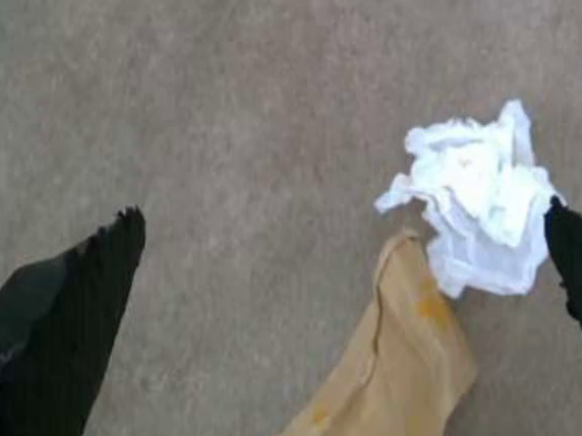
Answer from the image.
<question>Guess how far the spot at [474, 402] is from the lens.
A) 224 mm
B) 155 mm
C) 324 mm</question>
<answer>C) 324 mm</answer>
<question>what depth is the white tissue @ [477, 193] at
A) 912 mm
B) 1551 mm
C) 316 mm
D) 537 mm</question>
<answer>C) 316 mm</answer>
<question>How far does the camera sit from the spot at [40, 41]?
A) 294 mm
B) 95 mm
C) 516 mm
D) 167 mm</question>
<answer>C) 516 mm</answer>
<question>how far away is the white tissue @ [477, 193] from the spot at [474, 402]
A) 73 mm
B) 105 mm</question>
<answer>B) 105 mm</answer>
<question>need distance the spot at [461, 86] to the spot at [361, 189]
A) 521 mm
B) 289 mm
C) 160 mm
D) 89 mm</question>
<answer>D) 89 mm</answer>
